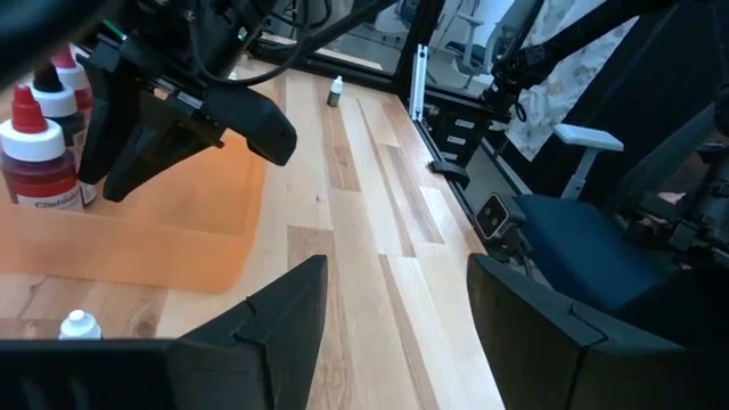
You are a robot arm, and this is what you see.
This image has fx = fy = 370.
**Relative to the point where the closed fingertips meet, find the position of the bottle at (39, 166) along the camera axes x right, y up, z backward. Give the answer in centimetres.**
(-20.7, 4.4, -11.0)

